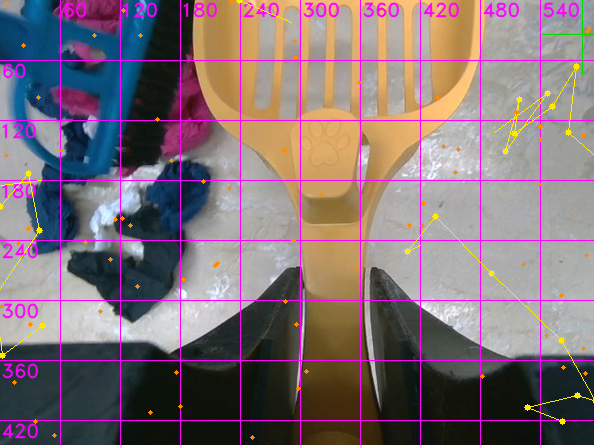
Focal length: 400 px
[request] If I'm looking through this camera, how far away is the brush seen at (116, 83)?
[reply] approx. 194mm
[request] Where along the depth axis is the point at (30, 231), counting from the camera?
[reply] approx. 345mm
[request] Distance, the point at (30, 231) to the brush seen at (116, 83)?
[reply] approx. 212mm
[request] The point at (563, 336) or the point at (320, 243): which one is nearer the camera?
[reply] the point at (320, 243)
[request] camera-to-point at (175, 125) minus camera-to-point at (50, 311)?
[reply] approx. -48mm
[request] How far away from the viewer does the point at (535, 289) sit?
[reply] approx. 303mm
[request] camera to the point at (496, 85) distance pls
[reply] approx. 296mm
